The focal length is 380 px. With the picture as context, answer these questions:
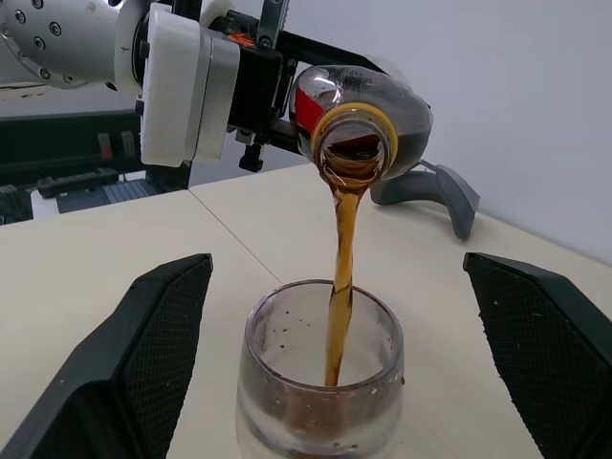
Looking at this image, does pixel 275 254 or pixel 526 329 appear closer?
pixel 526 329

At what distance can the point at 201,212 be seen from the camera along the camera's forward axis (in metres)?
0.609

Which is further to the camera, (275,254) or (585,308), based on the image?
(275,254)

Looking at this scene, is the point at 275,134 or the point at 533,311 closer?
the point at 533,311

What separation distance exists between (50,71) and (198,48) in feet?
0.365

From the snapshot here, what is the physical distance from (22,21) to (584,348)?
24.4 cm

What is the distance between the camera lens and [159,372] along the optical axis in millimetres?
67

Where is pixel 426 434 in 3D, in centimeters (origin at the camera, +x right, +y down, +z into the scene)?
(9.7, 15.5, 28.4)

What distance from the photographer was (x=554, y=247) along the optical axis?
0.546 meters

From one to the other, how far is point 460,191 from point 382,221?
0.413ft

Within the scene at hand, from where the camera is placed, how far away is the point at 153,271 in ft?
0.279

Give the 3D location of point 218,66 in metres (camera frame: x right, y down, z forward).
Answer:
(-0.030, -0.060, 0.139)

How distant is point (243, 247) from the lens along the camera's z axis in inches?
20.49

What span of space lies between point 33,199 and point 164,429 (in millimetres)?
1050

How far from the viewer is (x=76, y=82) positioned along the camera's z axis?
0.648 feet

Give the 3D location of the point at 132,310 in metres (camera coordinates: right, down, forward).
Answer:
(-0.030, 0.014, 0.067)

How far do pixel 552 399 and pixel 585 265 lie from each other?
55.8cm

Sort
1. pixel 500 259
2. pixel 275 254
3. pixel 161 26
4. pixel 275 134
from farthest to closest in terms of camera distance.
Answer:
pixel 275 254, pixel 275 134, pixel 161 26, pixel 500 259

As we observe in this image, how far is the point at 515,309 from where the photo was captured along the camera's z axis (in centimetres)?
7.9

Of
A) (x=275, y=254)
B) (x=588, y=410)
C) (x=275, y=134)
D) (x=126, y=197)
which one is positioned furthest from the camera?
(x=126, y=197)

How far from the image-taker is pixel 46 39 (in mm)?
181

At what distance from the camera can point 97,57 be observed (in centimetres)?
17.9

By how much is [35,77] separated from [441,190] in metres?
0.477
